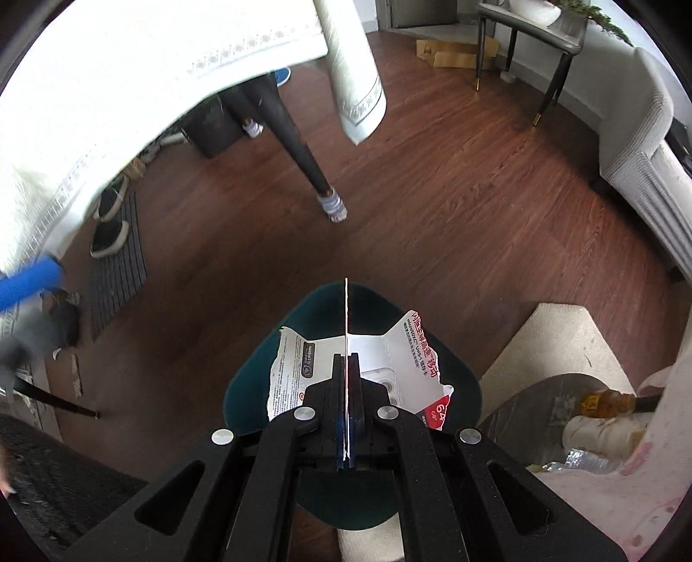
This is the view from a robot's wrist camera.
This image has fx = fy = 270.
What is the depth value of the spot at pixel 337,425, in m? Roughly is fine. Answer in a sentence.
In this image, the depth of the spot at pixel 337,425 is roughly 0.08 m.
Measure the straight-line distance from the spot at pixel 437,330 to the spot at pixel 337,425. Give it in m. Roughly is fine. Answer in a sentence.
The Euclidean distance from the spot at pixel 437,330 to the spot at pixel 337,425 measures 0.49 m.
What's the spatial distance between the spot at pixel 253,113 and the spot at pixel 313,161, in m? Roughly is fine. Answer in a sentence.
Between the spot at pixel 253,113 and the spot at pixel 313,161, the distance is 0.52 m.
What's the depth of the spot at pixel 313,161 in this frame, in m? Roughly is fine. Answer in a sentence.
Looking through the camera, the spot at pixel 313,161 is about 0.47 m away.
Find the distance between the spot at pixel 493,133 and the camera. Give it in m. Roughly is fine. Answer in a sentence.
The range from the camera to the spot at pixel 493,133 is 0.70 m.
